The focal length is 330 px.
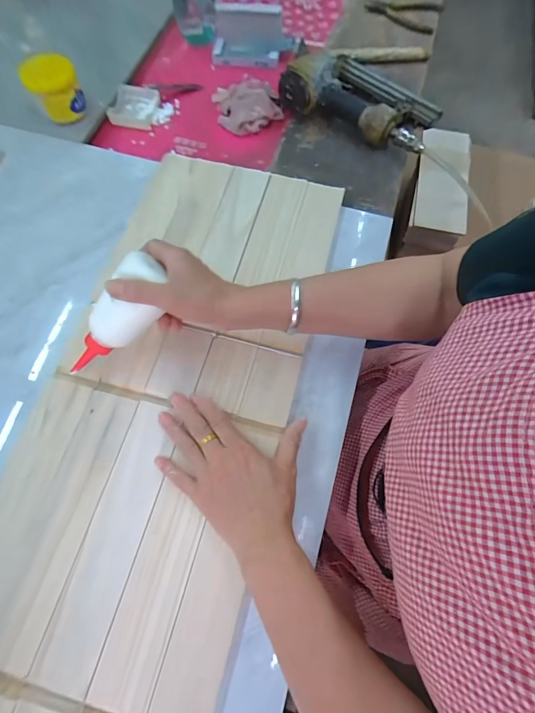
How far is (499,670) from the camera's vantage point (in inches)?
5.53

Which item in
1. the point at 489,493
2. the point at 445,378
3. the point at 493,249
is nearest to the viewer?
the point at 489,493

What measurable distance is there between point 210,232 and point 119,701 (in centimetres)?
52.8

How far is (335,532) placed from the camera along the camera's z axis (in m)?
0.404

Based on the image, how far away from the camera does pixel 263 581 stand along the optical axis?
0.277 m

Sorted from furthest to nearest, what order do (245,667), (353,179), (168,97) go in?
1. (168,97)
2. (353,179)
3. (245,667)

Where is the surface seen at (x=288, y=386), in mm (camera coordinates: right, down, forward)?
(25, 37, 402)

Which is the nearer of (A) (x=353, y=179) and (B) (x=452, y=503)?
(B) (x=452, y=503)

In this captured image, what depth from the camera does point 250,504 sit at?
30.9 cm

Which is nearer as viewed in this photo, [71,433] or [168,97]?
[71,433]

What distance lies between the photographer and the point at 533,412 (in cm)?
14.6

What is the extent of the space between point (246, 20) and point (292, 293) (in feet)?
2.105

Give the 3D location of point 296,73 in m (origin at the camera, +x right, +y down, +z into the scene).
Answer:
(0.045, -0.446, 0.526)

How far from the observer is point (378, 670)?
23.5cm

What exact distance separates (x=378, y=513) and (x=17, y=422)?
0.413m

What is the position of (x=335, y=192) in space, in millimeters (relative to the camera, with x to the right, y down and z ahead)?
(103, -250, 509)

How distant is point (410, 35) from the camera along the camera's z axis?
0.639m

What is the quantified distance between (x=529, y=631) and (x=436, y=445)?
81 millimetres

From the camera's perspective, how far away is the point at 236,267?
490mm

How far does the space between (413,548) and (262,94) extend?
667mm

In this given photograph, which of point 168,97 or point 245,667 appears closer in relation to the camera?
point 245,667

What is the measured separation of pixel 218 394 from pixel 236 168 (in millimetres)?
351

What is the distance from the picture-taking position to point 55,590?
0.331 meters
